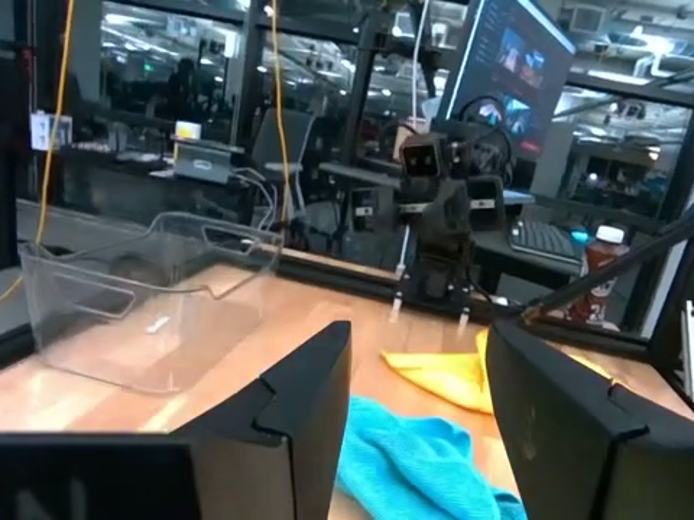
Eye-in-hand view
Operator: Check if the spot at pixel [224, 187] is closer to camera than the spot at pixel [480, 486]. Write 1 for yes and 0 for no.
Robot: 0
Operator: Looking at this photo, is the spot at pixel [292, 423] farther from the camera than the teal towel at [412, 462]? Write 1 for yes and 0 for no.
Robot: 0
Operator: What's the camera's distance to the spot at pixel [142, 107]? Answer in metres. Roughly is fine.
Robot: 3.5m
